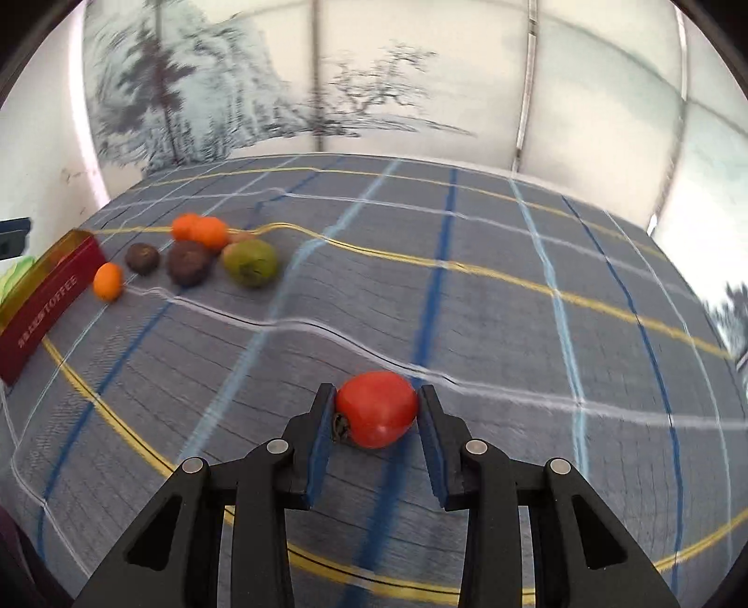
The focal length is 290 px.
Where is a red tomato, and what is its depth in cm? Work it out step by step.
Pixel: (377, 408)
Endpoints: (347, 422), (415, 391)
Span in pixels = √((415 − 347)² + (422 − 391)²) = 75 px
Physical span ≈ 2.9 cm
Depth = focal length × physical span / span in pixels = 290 × 2.9 / 75 = 11.2 cm
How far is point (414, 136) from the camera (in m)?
0.58
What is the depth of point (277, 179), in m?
0.41
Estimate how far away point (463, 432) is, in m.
0.09
